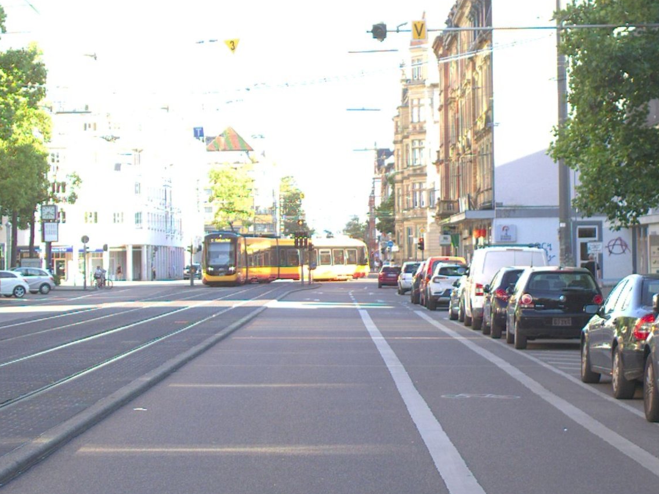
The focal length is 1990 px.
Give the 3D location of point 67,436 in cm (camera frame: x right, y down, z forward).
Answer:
(-215, 155, 1630)

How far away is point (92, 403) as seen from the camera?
2004 centimetres

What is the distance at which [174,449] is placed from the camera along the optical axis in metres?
16.2

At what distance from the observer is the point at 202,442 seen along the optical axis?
16851 mm

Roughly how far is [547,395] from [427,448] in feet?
22.3

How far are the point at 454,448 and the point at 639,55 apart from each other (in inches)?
1343

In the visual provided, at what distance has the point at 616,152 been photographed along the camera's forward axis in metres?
51.4

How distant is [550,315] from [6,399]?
50.7 ft

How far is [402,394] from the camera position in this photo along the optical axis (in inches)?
914

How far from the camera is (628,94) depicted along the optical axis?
49.1m

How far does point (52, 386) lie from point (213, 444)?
740 cm

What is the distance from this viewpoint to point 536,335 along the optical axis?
1389 inches

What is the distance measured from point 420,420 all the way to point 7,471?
261 inches

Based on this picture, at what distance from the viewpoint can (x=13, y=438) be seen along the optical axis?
16.3 metres

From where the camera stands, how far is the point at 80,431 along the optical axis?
16.9 m

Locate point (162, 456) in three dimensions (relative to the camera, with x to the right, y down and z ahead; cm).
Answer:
(-131, 163, 1558)

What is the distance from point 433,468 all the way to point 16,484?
3.40 m

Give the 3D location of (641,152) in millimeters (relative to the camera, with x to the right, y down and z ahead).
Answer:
(7903, -2384, 50407)
